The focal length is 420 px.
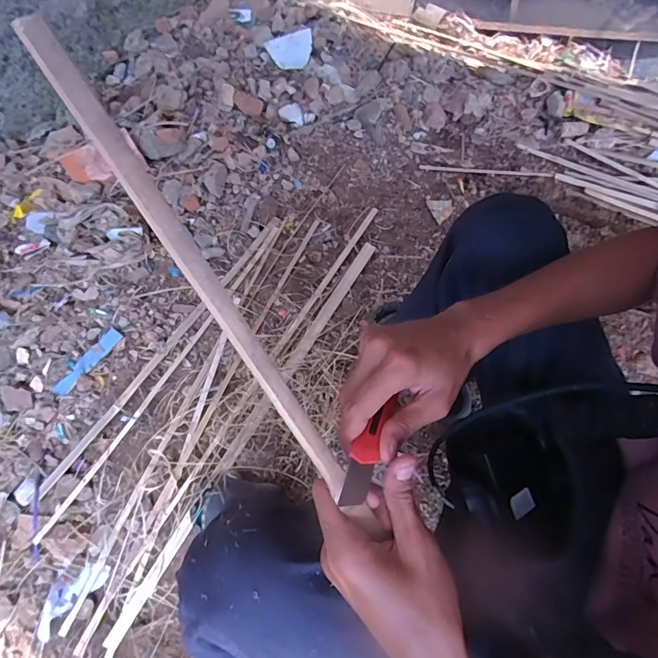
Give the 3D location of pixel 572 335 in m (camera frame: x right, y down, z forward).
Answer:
(0.281, 0.006, 0.497)

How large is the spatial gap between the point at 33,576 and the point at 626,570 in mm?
995

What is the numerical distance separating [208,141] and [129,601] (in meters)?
1.135

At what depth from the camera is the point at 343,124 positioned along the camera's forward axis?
1.237 meters

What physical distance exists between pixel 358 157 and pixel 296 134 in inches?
8.04

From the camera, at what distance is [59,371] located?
0.988 m

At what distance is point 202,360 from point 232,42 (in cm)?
107.1

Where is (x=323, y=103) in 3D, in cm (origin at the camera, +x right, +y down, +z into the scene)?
(-1.9, -68.6, 125.1)

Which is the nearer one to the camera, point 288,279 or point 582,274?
point 582,274

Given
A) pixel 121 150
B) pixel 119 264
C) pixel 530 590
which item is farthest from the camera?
pixel 119 264

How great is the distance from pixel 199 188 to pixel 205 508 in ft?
2.670

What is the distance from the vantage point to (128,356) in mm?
995

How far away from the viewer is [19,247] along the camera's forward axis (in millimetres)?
1079

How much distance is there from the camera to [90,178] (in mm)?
1114

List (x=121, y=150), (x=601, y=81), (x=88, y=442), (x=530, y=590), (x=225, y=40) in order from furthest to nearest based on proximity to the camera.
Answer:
(x=225, y=40), (x=601, y=81), (x=88, y=442), (x=530, y=590), (x=121, y=150)

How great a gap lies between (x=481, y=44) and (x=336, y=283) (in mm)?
908

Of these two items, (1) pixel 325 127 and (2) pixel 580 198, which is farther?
(1) pixel 325 127

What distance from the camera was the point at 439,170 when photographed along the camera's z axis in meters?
1.168

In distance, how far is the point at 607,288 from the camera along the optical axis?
420mm

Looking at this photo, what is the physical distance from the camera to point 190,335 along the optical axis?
3.371ft

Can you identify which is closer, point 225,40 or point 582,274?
point 582,274

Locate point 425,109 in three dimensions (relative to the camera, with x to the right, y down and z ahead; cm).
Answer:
(28.2, -64.2, 121.2)

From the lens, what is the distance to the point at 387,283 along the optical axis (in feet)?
3.396
